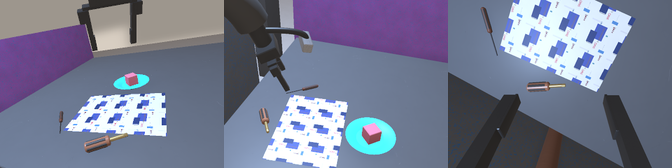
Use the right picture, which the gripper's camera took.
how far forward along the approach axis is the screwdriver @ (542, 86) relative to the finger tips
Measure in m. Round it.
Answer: 0.16 m
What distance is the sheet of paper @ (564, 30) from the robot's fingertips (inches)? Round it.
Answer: 9 in
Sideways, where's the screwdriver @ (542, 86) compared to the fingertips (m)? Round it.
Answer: left by 0.07 m
